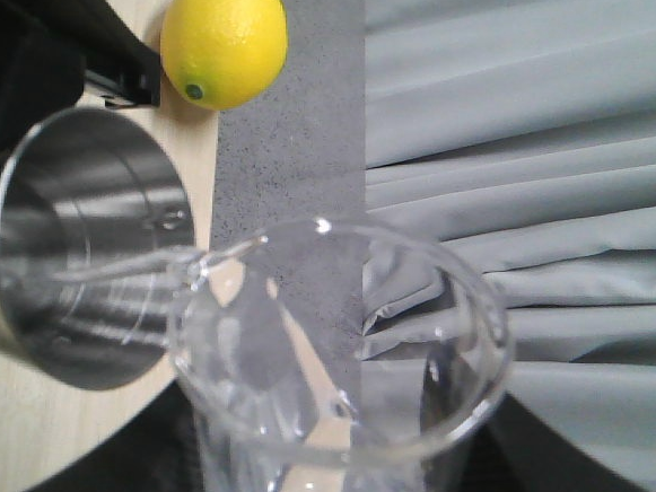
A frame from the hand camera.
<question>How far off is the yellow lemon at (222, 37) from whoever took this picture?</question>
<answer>Looking through the camera, the yellow lemon at (222, 37) is about 0.265 metres away.</answer>
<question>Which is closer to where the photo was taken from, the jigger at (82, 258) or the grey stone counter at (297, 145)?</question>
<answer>Comparing how far the jigger at (82, 258) and the grey stone counter at (297, 145) are from the camera, the nearer is the jigger.</answer>
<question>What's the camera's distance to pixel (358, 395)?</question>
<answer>Pixel (358, 395) is at a depth of 0.101 metres.</answer>
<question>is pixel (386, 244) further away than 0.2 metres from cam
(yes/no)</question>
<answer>no</answer>
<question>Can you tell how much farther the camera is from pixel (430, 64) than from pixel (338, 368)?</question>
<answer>Relative to the camera, pixel (430, 64) is deeper than pixel (338, 368) by 0.584 metres.</answer>
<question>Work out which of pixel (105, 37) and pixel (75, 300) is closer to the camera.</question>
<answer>Out of pixel (105, 37) and pixel (75, 300), closest to the camera is pixel (75, 300).</answer>
